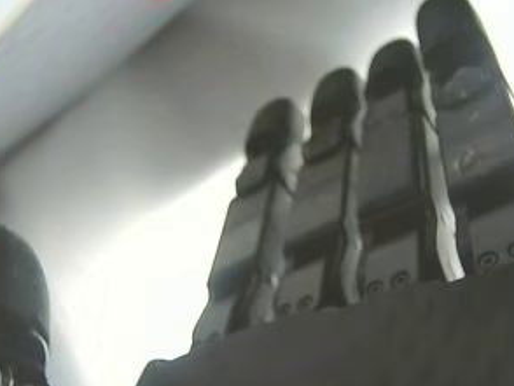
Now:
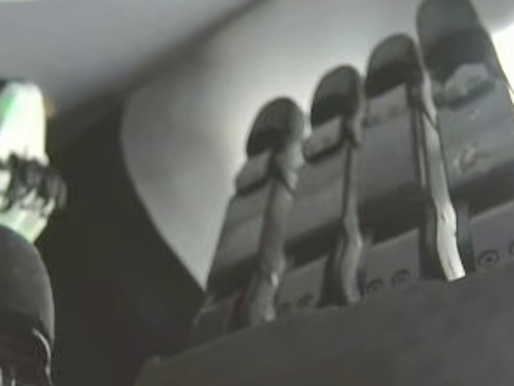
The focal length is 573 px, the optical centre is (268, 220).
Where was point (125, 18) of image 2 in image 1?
out of view
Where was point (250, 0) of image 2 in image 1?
[22, 139]
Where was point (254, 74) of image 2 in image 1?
[40, 206]
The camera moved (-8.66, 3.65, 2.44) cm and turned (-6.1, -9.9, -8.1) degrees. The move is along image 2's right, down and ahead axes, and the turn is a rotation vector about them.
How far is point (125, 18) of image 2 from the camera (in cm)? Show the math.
In image 1: out of view, so can't triangulate
Depth by eye ≈ 34.4 cm
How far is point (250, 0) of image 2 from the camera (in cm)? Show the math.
In image 1: (22, 139)
Lens distortion: small
Corrected for the turn = (22, 139) rotated by (6.1, 9.9, 8.1) degrees = (145, 56)
Shift in x = 145 - 250 = -105 px
Pixels from centre = 145 - 268 = -123 px
Depth = (focal length * move right - pixels from centre * move ahead) / shift = (573 * (-8.66) - (-123) * 2.44) / (-105) = (-4962.18 - (-300.12)) / (-105) = -4662.06 / (-105) = 44.4 cm
